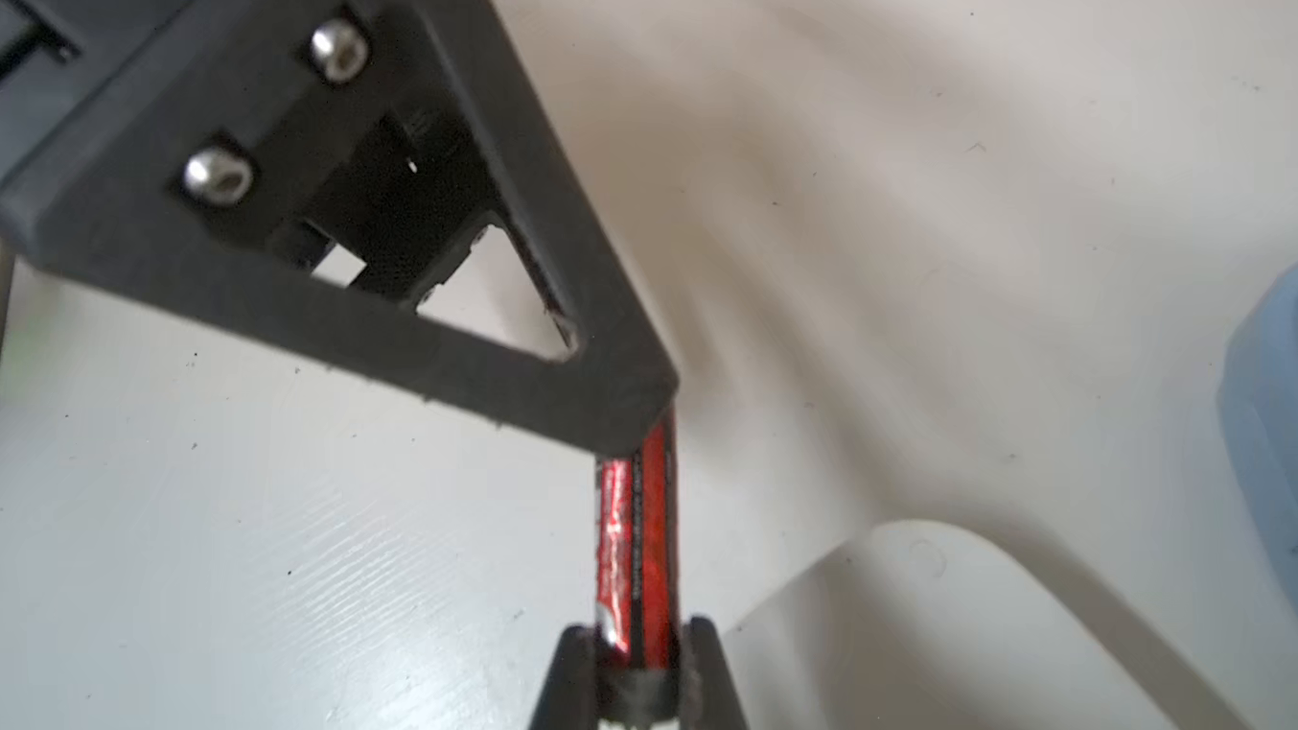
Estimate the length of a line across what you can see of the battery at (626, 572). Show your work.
Real size: about 1.2 cm
Edge pixels: (597, 573), (678, 571)
Size in the image = sqrt((678 - 597)^2 + (573 - 571)^2) = 81 px
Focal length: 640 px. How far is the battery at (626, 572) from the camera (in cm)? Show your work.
Distance from the camera = focal length * real size / size in the image = 640 * 1.2 / 81 = 9.5 cm
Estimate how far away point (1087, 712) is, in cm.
11.5
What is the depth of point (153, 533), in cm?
22.9
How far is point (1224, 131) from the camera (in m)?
0.205
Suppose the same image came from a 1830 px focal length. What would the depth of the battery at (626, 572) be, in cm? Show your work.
Distance from the camera = focal length * real size / size in the image = 1830 * 1.2 / 81 = 27.1 cm
